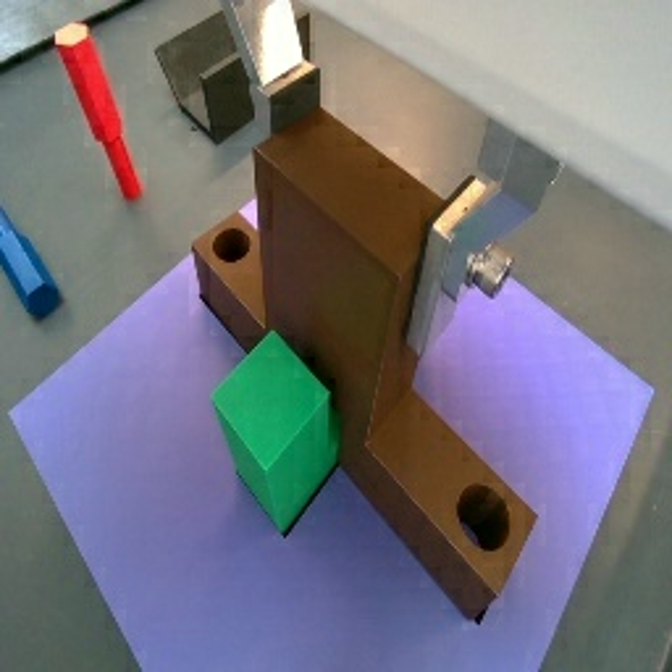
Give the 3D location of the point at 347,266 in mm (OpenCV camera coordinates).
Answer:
(6, -17, 129)

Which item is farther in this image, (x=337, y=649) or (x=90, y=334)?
(x=90, y=334)

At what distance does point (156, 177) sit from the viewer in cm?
35.5

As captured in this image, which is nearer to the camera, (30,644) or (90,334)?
(30,644)

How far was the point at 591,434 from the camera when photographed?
19.6cm

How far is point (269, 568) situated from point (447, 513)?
0.075 metres

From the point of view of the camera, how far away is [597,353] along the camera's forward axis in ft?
0.709

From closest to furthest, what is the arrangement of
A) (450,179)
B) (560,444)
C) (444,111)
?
(560,444)
(450,179)
(444,111)

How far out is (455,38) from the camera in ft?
0.219

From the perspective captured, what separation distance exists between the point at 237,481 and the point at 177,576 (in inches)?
1.46

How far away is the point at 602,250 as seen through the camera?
319 millimetres

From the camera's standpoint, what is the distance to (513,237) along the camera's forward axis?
0.324 metres

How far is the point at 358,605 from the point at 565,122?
0.489ft

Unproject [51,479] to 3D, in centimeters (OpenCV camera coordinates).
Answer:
(-12.6, 4.8, 18.6)

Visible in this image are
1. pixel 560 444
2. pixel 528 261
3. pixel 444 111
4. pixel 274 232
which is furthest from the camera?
pixel 444 111

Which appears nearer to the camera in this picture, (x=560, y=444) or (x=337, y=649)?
(x=337, y=649)

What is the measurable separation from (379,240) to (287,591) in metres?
0.113

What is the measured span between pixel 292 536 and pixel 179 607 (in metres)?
0.049

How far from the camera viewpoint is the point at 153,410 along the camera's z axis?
0.201 meters

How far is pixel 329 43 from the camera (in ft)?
1.474

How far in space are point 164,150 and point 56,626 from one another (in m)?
0.288

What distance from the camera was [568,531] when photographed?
0.177 meters

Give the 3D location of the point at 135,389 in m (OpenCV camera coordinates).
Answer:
(-0.097, 0.019, 0.205)
